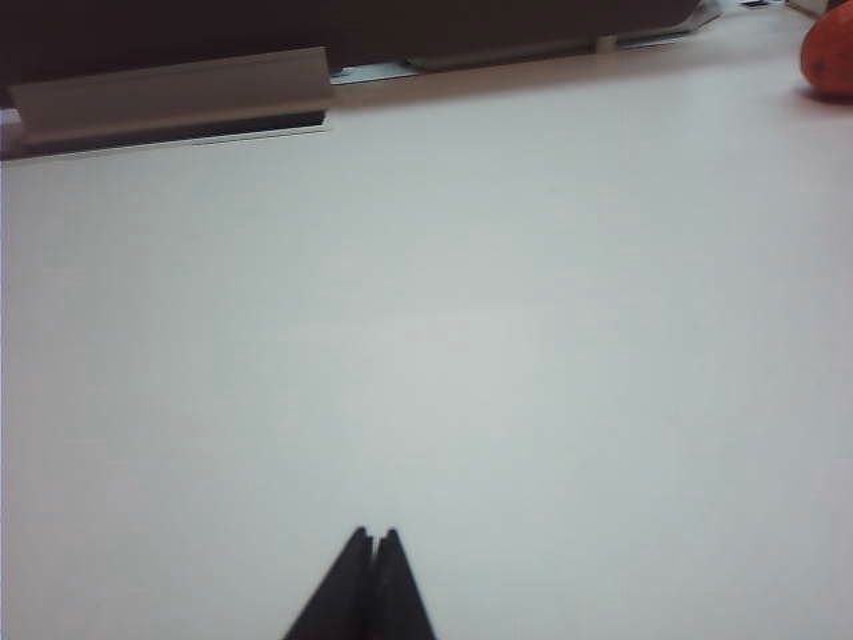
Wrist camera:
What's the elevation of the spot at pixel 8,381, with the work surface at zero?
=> 0.0 cm.
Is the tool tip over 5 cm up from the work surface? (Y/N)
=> Y.
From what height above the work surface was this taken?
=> 20.7 cm.
